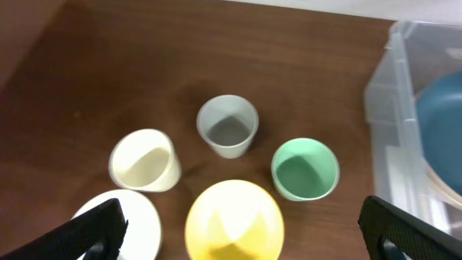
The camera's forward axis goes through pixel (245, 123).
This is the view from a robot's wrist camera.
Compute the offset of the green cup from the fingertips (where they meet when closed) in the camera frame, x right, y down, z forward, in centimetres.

[8.9, 2.4, 27.6]

